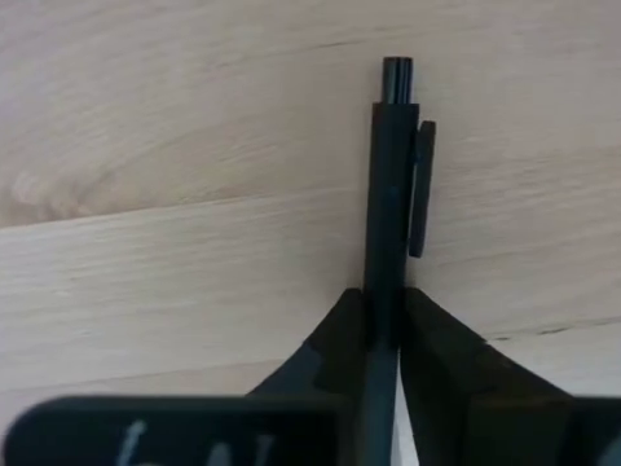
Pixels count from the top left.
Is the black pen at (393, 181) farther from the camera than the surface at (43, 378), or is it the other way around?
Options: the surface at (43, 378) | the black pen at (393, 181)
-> the surface at (43, 378)
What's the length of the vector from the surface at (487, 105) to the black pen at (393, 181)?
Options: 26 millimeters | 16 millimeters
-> 26 millimeters
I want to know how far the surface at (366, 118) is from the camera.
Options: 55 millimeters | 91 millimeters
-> 91 millimeters
